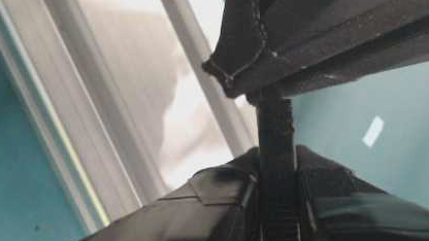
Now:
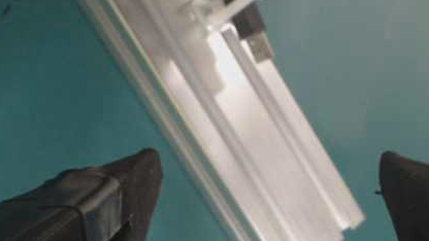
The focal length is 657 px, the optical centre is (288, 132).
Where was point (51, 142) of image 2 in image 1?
out of view
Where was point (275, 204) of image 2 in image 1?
out of view
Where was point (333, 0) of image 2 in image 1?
out of view
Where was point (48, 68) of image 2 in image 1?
out of view
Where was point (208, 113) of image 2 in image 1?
out of view
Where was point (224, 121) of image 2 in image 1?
out of view
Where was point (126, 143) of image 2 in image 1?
out of view
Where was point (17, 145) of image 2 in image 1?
out of view
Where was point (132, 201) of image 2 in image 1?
on the gripper
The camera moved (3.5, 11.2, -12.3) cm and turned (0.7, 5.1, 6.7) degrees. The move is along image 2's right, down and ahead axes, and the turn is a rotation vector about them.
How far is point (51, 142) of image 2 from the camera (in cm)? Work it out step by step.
In image 1: out of view, so can't triangulate
Depth ≈ 29.2 cm
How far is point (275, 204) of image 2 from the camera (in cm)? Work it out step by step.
In image 1: out of view, so can't triangulate
Depth ≈ 32.1 cm
